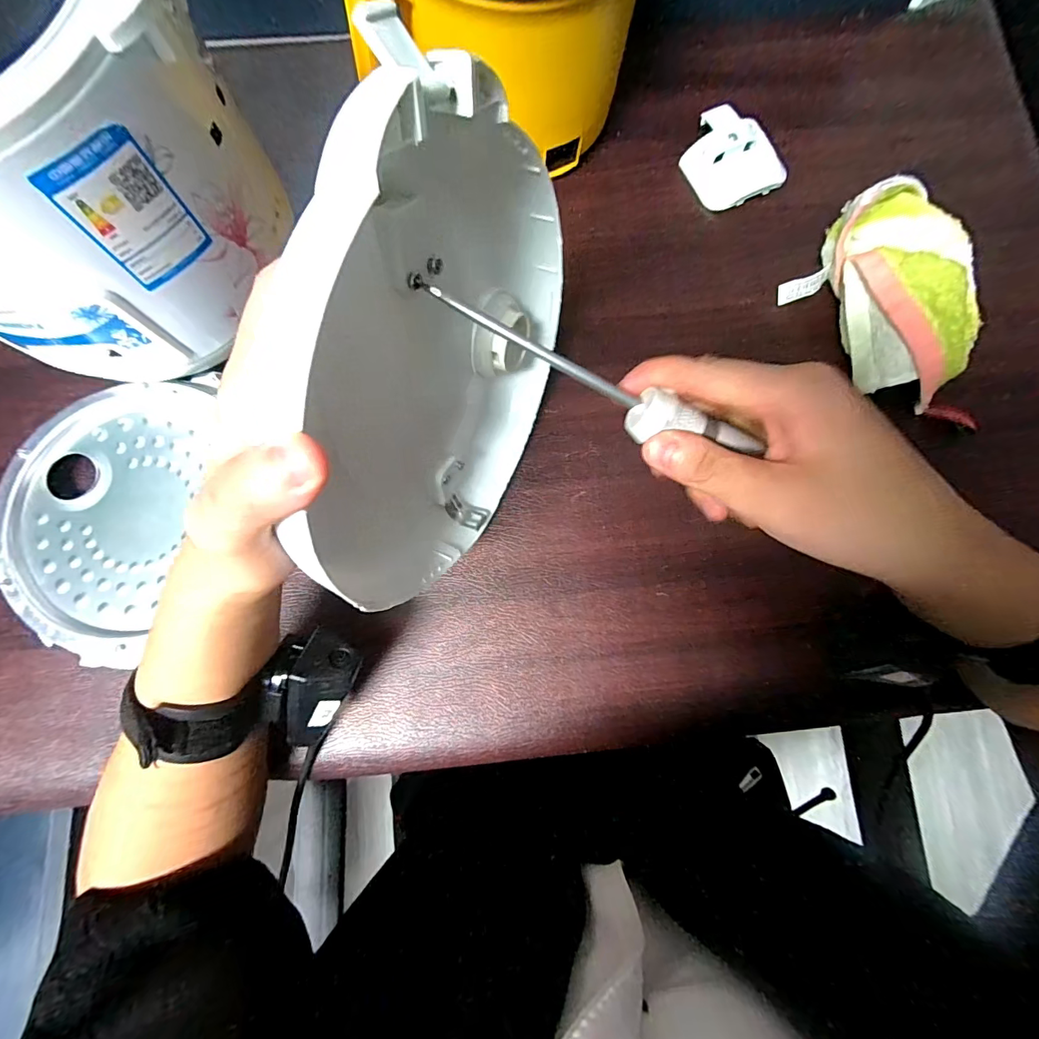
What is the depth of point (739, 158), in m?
0.364
